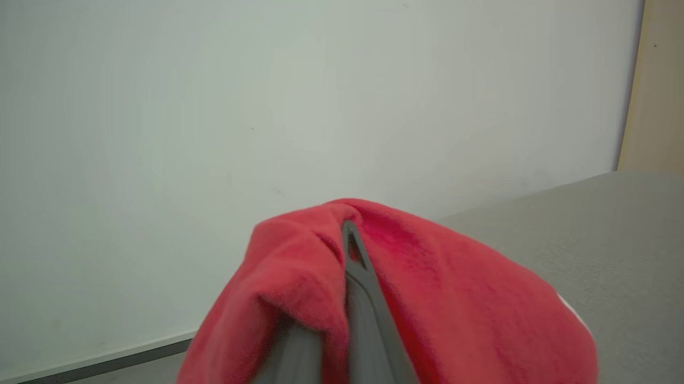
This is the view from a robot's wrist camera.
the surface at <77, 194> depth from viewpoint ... 22.9 inches.
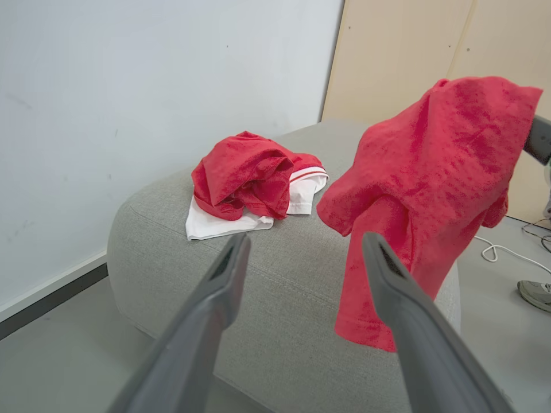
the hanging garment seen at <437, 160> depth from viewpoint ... 7.2 inches.
